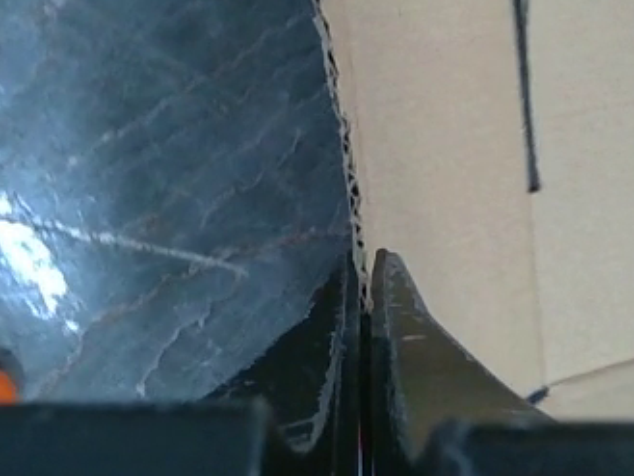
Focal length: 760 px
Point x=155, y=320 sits 7.7 inches from the camera.
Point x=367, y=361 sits 3.8 inches from the camera.
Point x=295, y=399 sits 3.2 inches from the camera.
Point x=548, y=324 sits 8.7 inches from the camera.
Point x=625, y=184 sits 8.6 inches from the camera.
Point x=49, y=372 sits 7.6 inches from the camera.
